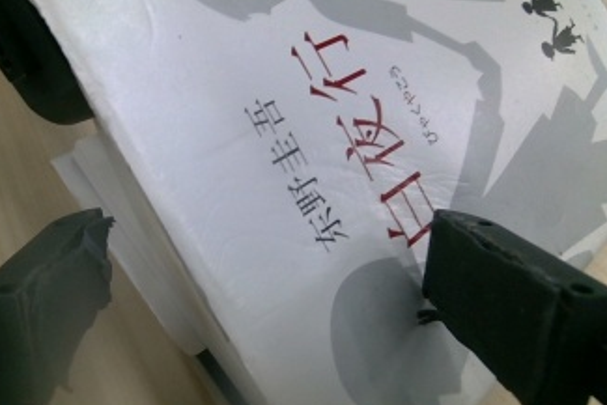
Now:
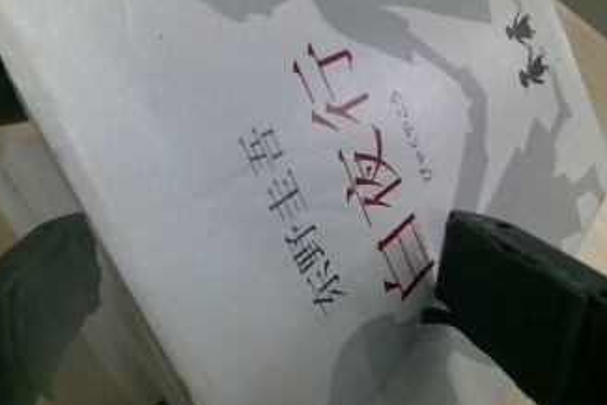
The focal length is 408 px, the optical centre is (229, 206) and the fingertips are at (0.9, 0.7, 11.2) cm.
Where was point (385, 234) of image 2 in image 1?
[387, 188]
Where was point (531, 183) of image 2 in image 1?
[562, 149]
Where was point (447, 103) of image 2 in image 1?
[453, 75]
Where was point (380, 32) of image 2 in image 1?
[376, 18]
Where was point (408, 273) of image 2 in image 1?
[413, 223]
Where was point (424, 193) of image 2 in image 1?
[430, 153]
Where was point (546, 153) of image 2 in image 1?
[581, 120]
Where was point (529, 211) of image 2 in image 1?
[560, 176]
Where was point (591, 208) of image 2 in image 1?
out of view
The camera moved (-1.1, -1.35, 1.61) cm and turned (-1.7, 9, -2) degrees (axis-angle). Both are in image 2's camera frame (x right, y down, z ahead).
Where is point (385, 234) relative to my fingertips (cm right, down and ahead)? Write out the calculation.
Match in image 1: (387, 188)
Lens distortion: small
Without the rotation = (387, 188) rotated by (1.7, -9, 2) degrees = (318, 181)
Parallax in x = 318 - 385 = -67 px
Pixels from centre = 318 - 229 = 89 px
Depth = (focal length * move right - pixels from centre * move ahead) / parallax = (408 * (-1.1) - 89 * 1.61) / (-67) = (-448.8 - 143.29) / (-67) = -592.09 / (-67) = 8.8 cm
Right of the camera = (x - centre x) * depth / focal length = (385 - 229) * 8.8 / 408 = 3.4 cm
Down from the camera = (y - centre y) * depth / focal length = (234 - 206) * 8.8 / 408 = 0.6 cm
From the fingertips = (right, down, depth) - fingertips = (3.4, 0.6, 8.8) - (0.9, 0.7, 11.2) = (2.5, -0.1, -2.4) cm
Between the fingers? maybe
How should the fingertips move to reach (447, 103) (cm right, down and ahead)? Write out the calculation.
Match in image 1: (453, 75)
Lens distortion: small
Without the rotation = (453, 75) rotated by (1.7, -9, 2) degrees = (381, 78)
Parallax in x = 381 - 447 = -66 px
Pixels from centre = 381 - 229 = 152 px
Depth = (focal length * move right - pixels from centre * move ahead) / parallax = (408 * (-1.1) - 152 * 1.61) / (-66) = (-448.8 - 244.72) / (-66) = -693.52 / (-66) = 10.5 cm
Right of the camera = (x - centre x) * depth / focal length = (447 - 229) * 10.5 / 408 = 5.6 cm
Down from the camera = (y - centre y) * depth / focal length = (103 - 206) * 10.5 / 408 = -2.7 cm
From the fingertips = (right, down, depth) - fingertips = (5.6, -2.7, 10.5) - (0.9, 0.7, 11.2) = (4.7, -3.4, -0.7) cm
Between the fingers? no
